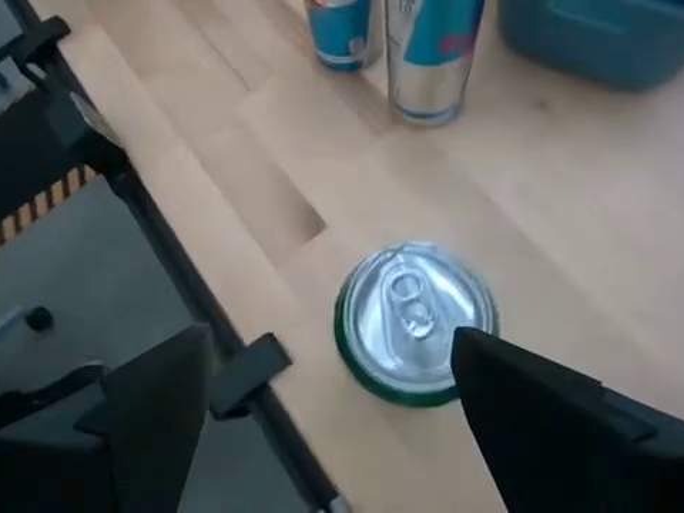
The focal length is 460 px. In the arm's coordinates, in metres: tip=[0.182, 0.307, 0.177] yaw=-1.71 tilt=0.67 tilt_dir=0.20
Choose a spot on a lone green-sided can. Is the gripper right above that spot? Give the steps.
Lone green-sided can: at (416, 321)
Going straight down, the gripper lands at: (361, 355)
Error right in the image ≈ 0.020 m
Error up in the image ≈ 0.012 m
Image right, in the arm's axes = (cos(yaw), sin(yaw)) = (cos(-1.71), sin(-1.71)) = (-0.139, -0.990)
Image up, in the arm's axes = (-sin(yaw), cos(yaw)) = (0.990, -0.139)
Move = error right × image right + error up × image up = 0.020 × (-0.139, -0.990) + 0.012 × (0.990, -0.139) = (0.009, -0.021) m
New position = tip + move = (0.182, 0.307) + (0.009, -0.021) = (0.191, 0.286) m
Length of the move = √(0.009² + (-0.021)²) = 0.023 m
Lined up (within 0.02 m)? 0.023 ≥ 0.02, so no
